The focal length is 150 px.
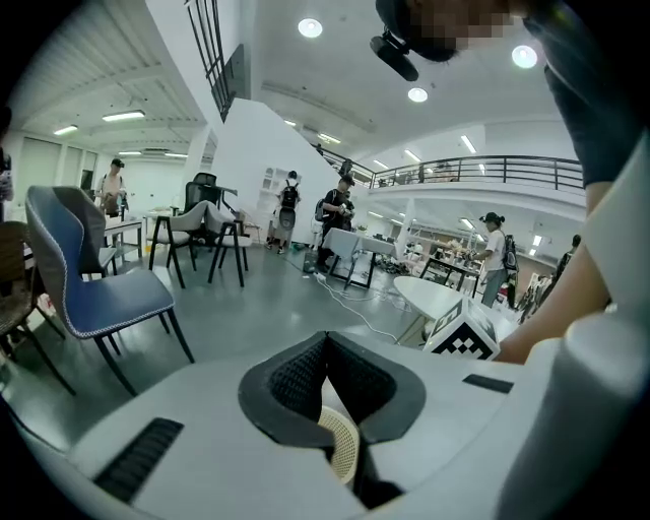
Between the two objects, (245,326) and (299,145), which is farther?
(299,145)

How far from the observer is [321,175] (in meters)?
4.252

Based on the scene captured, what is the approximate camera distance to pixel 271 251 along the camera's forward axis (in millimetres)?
3203

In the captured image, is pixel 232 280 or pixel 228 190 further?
pixel 228 190

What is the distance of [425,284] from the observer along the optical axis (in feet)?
1.990

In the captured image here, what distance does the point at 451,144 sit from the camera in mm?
4613

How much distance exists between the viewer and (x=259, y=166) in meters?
3.426

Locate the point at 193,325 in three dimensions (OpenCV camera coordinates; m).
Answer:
(-0.916, 0.475, 0.822)

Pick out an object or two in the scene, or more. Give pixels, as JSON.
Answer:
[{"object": "trash can", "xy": [341, 444]}]

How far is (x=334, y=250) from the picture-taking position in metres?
2.238

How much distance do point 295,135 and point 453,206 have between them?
17.244 ft

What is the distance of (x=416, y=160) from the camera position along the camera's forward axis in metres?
6.807

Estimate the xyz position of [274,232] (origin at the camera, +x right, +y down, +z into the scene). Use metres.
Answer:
(-1.175, -0.586, 3.439)

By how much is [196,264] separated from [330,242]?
6.328 ft

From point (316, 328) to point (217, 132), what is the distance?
15.179 feet

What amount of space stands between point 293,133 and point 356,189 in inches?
153.59

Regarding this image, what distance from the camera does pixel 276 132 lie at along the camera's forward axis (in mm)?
3350

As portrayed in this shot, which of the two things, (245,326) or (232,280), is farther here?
(232,280)
